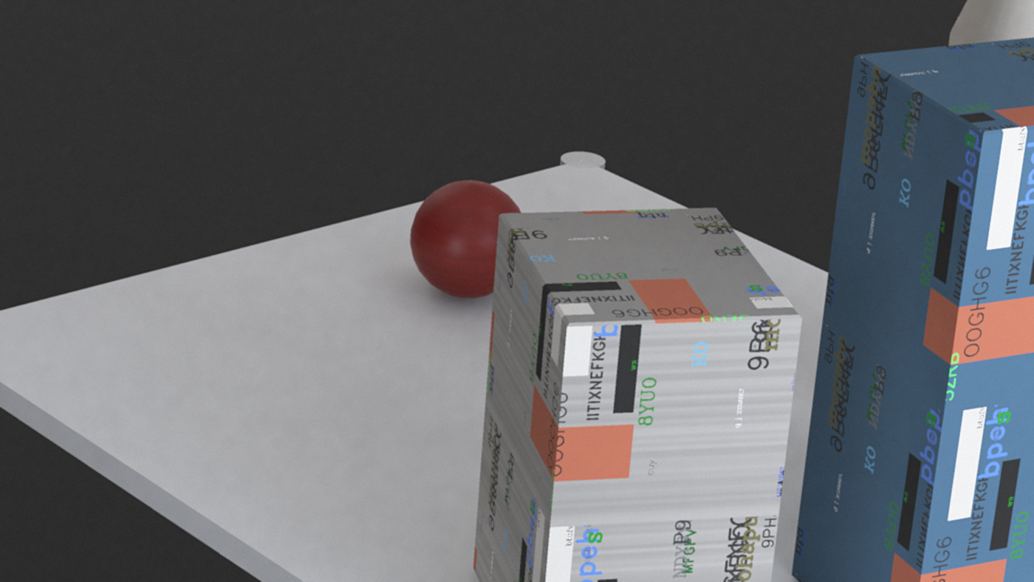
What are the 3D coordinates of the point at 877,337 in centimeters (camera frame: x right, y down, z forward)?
(10.3, 1.3, 86.5)

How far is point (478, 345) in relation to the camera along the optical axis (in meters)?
1.066

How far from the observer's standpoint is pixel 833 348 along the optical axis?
0.888m

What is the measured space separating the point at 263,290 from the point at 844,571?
287 mm

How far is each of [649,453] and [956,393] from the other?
8.8 cm

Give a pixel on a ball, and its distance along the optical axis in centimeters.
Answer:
(460, 237), 107.7 centimeters

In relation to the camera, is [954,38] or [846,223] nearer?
[846,223]

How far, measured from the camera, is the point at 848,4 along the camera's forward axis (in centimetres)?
340.6

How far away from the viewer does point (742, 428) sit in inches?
32.53

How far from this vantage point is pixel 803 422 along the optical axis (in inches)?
40.42

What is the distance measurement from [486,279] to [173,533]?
111.3 centimetres

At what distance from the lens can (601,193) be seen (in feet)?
3.963

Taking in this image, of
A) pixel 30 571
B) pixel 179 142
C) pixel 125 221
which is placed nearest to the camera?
pixel 30 571

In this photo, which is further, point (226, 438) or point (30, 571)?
point (30, 571)

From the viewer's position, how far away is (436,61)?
3130 mm

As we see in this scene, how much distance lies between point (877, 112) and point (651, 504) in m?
0.128

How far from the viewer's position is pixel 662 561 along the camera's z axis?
0.838m

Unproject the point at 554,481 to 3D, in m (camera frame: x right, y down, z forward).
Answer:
(0.010, 0.052, 0.819)
